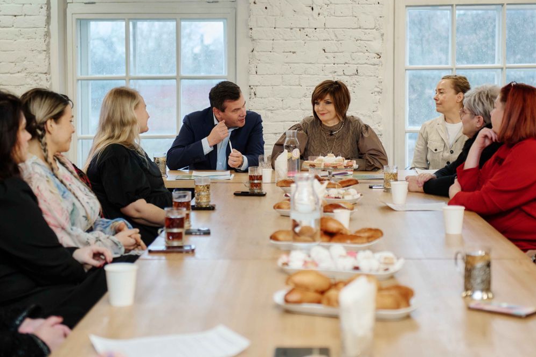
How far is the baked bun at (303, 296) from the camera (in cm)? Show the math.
Edge pixels: (284, 295), (322, 295)
Actual size ≈ 8.0 cm
Size in pixels = 322 - 284 = 38 px
Focal length ≈ 680 px
Distance from the camera = focal length · actual size / size in pixels = 680 · 8.0 / 38 = 143.2 cm
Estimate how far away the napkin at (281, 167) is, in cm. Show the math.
Edge pixels: (281, 152), (281, 180)
Actual size ≈ 15.7 cm
Size in pixels = 180 - 152 = 28 px
Distance from the camera = focal length · actual size / size in pixels = 680 · 15.7 / 28 = 381.3 cm
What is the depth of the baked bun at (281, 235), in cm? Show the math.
Edge pixels: (269, 236), (292, 236)
Actual size ≈ 7.0 cm
Size in pixels = 292 - 269 = 23 px
Distance from the camera = focal length · actual size / size in pixels = 680 · 7.0 / 23 = 207.0 cm
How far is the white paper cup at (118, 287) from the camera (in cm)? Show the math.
Edge pixels: (120, 262), (120, 307)
Actual size ≈ 10.1 cm
Size in pixels = 307 - 262 = 45 px
Distance from the camera = focal length · actual size / size in pixels = 680 · 10.1 / 45 = 152.6 cm
